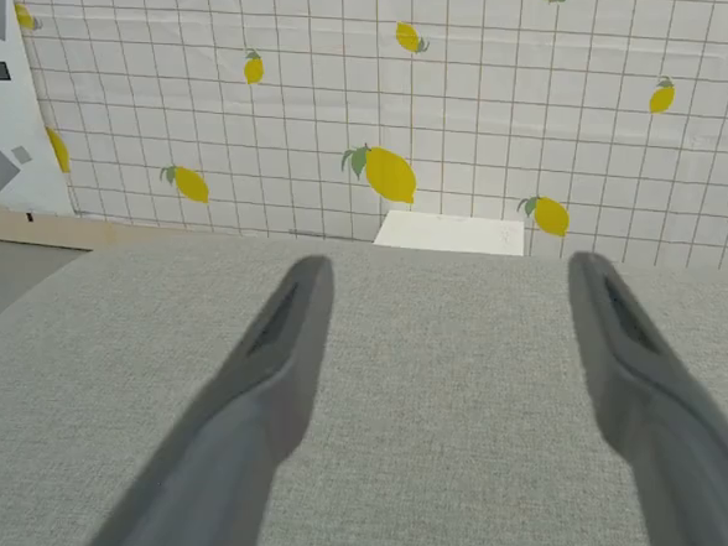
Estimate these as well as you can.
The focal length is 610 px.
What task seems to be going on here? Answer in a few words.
None clear; the gripper is empty
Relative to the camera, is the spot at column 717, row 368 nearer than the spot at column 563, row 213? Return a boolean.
true
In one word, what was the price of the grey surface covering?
Unknown
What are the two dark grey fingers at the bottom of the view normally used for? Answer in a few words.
Gripping and holding objects
